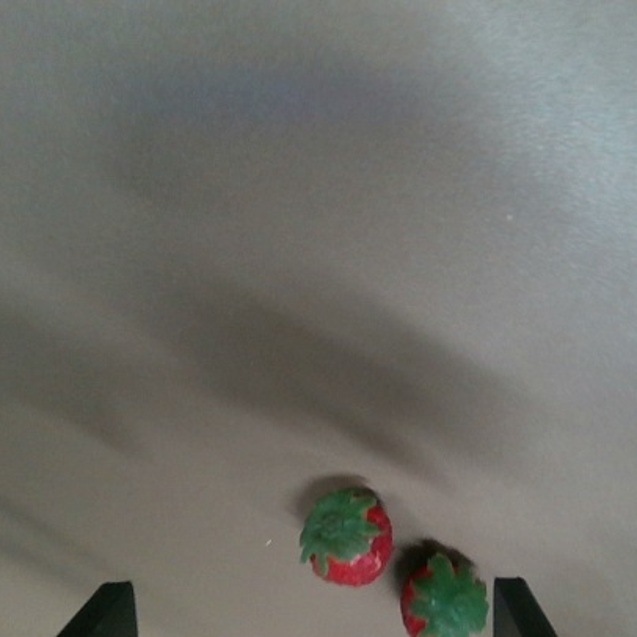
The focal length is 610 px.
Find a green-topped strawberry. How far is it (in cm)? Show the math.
Position in the image: (347, 526)
Endpoints: (345, 488), (345, 584)
Span in pixels = 584 - 488 = 96 px
True span ≈ 3.2 cm
Depth = focal length · true span / span in pixels = 610 · 3.2 / 96 = 20.3 cm
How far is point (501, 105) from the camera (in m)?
0.17
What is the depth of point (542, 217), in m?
0.17
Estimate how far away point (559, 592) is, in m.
0.23
